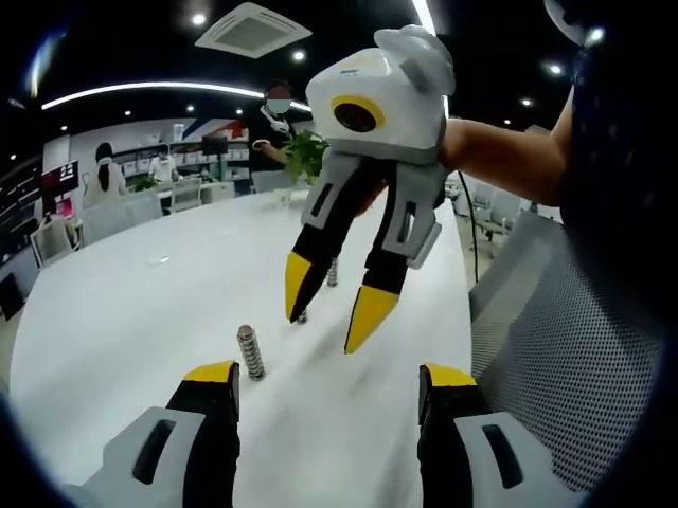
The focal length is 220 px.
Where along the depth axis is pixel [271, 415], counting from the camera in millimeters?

Looks like 144 millimeters.

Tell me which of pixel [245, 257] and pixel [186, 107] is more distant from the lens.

Pixel [186, 107], it's more distant.

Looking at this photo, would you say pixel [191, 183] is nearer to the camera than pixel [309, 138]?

no

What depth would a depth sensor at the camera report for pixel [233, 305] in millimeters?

Around 279 millimeters.

